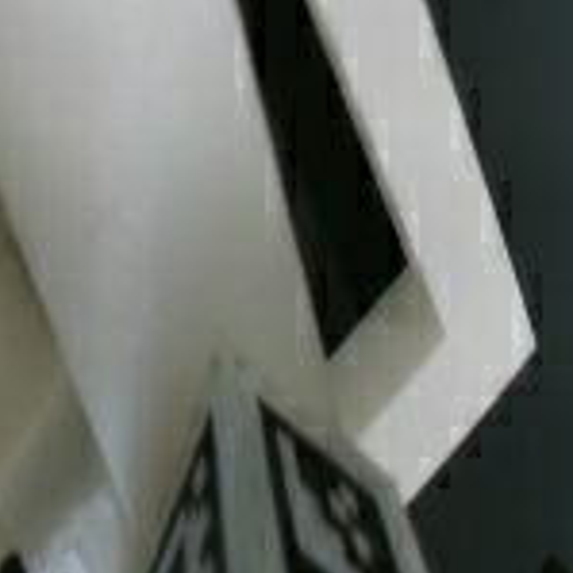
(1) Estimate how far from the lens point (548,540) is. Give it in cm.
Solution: roughly 23.3 centimeters
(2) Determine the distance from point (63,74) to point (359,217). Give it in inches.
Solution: roughly 4.3 inches
